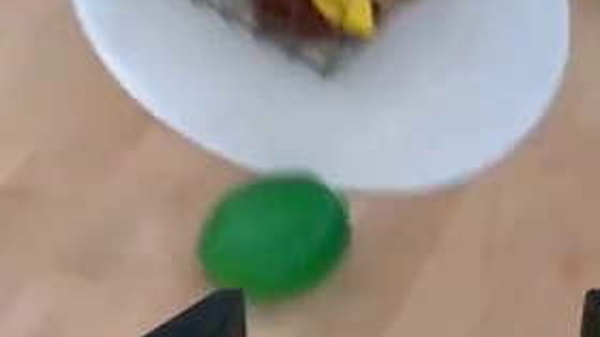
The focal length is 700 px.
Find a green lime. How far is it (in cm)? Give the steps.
Pixel: (279, 232)
Edges: (200, 238), (350, 238)
Span in pixels = 350 − 200 = 150 px
Actual span ≈ 8.0 cm
Depth = focal length × actual span ÷ span in pixels = 700 × 8.0 ÷ 150 = 37.3 cm
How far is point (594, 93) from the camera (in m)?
0.521
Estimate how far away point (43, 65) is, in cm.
42.6
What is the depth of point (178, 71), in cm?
44.4
